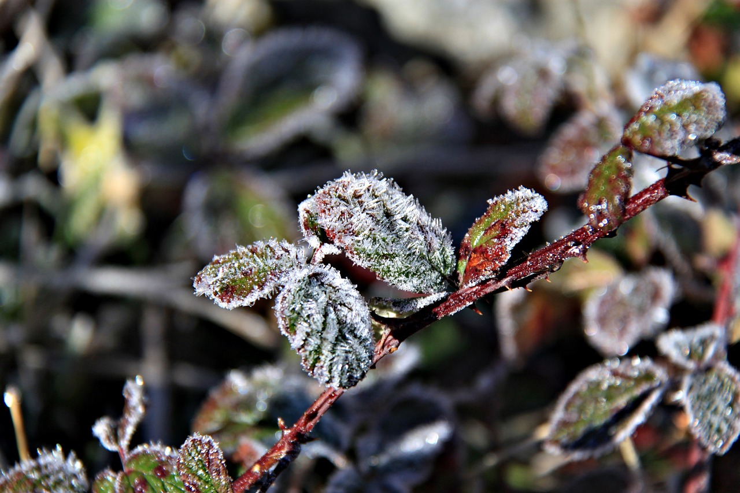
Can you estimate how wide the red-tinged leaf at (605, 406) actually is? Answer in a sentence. My estimate is 0.014 m.
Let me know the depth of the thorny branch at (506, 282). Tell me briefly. Roughly 0.120 m.
